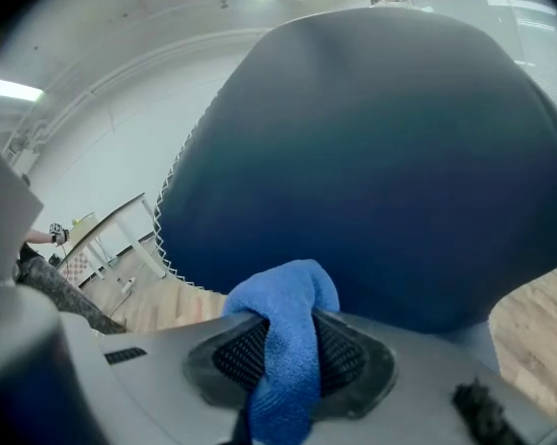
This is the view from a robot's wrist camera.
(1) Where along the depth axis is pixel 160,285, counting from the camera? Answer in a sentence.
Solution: The range from the camera to pixel 160,285 is 119.9 cm.
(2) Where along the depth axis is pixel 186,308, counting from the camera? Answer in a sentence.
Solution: The range from the camera to pixel 186,308 is 89.0 cm.
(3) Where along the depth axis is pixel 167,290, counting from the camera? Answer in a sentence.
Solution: The range from the camera to pixel 167,290 is 111.0 cm.
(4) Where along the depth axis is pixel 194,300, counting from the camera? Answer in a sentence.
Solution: The range from the camera to pixel 194,300 is 93.5 cm.
